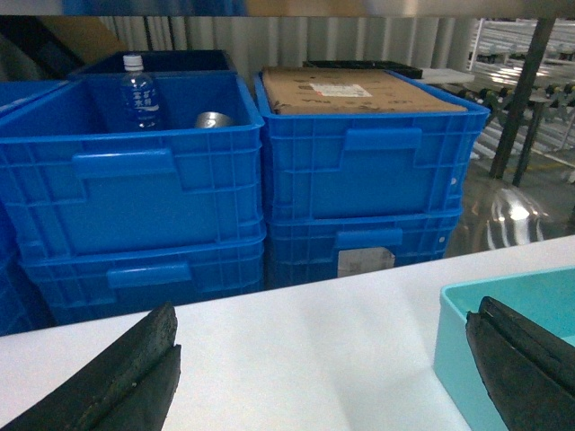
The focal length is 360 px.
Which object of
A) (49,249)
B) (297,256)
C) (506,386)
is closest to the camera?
(506,386)

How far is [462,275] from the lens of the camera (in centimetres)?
51.6

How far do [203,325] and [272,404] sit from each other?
0.132 metres

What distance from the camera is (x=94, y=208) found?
430 mm

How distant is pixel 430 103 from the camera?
57.6 centimetres

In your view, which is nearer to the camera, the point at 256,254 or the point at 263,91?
the point at 256,254

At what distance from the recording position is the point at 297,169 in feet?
1.634

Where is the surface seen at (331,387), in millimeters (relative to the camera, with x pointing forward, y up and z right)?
(359, -161, 36)

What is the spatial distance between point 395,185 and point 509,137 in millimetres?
1074

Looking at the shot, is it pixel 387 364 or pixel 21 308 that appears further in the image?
pixel 21 308

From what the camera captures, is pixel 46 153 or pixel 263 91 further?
pixel 263 91

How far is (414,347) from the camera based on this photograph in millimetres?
400

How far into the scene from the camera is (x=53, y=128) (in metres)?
0.552

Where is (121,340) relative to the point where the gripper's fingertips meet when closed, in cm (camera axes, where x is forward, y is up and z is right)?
(-1.9, -0.3, -4.7)

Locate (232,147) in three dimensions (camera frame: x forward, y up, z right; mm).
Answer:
(421, 90, -73)

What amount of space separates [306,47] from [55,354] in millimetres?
1855

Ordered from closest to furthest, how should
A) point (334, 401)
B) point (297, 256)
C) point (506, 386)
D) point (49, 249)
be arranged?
point (506, 386) < point (334, 401) < point (49, 249) < point (297, 256)

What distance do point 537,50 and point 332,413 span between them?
1.376 m

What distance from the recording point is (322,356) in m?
0.391

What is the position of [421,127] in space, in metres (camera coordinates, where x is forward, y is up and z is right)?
(0.494, 0.133, 0.172)

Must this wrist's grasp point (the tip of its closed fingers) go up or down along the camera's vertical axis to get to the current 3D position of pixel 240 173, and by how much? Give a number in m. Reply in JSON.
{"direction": "up", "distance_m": 0.086}

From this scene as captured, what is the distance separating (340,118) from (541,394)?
42.8 cm

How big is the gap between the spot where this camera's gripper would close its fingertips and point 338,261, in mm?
498

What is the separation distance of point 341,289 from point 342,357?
0.370ft

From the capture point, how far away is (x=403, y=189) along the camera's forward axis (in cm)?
54.3

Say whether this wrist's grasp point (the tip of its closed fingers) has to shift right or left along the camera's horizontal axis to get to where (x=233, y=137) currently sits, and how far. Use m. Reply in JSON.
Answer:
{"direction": "left", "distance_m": 0.080}

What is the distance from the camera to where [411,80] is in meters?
0.731
